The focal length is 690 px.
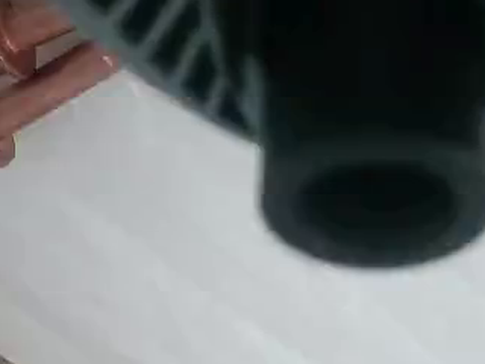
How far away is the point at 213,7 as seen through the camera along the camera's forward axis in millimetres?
83

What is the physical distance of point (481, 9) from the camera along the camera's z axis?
82 mm

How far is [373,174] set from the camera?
87mm

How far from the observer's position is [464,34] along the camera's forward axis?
0.081m

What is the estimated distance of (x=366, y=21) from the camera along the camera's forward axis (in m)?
0.081

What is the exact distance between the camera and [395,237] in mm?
86

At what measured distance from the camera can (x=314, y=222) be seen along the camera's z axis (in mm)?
85

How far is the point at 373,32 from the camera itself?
80mm

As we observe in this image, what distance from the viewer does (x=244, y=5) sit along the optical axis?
0.087 meters
